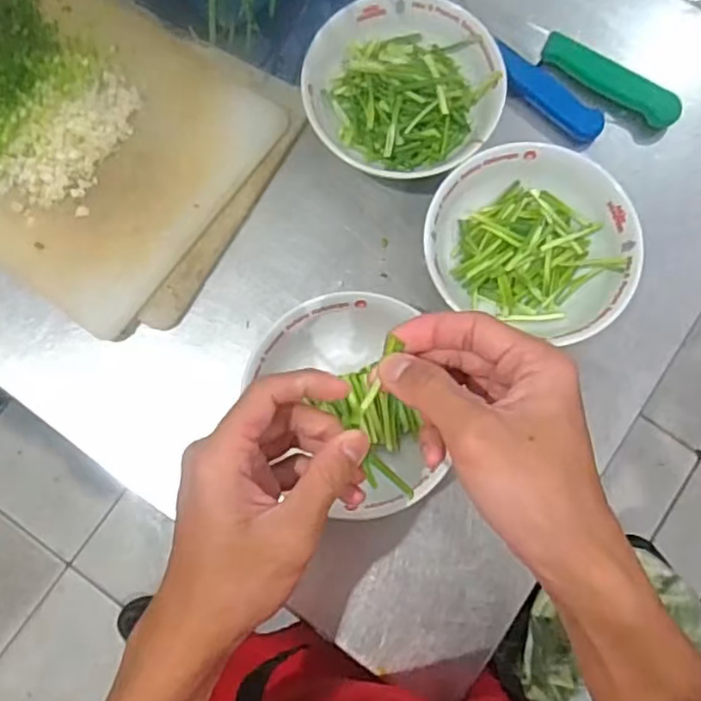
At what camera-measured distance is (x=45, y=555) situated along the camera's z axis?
128.6 centimetres

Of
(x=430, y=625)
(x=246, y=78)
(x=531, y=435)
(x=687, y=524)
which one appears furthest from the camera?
(x=687, y=524)

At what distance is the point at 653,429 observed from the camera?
136.7 centimetres

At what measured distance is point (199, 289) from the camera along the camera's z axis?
513 mm

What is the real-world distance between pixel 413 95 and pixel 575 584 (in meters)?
0.37

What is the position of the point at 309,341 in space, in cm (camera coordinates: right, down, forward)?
(-3.0, -0.6, 48.7)

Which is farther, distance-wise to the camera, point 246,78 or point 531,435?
point 246,78

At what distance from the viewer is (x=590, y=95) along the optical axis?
0.54m

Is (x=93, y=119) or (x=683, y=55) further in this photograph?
(x=683, y=55)

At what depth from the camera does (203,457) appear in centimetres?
30.6

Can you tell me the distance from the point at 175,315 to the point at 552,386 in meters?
0.31

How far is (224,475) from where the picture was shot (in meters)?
0.30

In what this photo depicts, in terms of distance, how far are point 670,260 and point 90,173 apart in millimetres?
462

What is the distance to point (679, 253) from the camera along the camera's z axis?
1.752 feet

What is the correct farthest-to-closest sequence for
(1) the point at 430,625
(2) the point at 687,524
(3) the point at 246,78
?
(2) the point at 687,524 → (3) the point at 246,78 → (1) the point at 430,625

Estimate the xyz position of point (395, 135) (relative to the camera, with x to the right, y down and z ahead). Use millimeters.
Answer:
(34, -165, 505)

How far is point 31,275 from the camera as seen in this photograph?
503mm

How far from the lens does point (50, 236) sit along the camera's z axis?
0.50 meters

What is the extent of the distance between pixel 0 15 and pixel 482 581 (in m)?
0.57

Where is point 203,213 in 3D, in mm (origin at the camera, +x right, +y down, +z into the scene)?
(-114, -106, 510)

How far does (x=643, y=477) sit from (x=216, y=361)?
111.5 centimetres

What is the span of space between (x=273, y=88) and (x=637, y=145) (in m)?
0.30

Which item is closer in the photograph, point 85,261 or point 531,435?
point 531,435
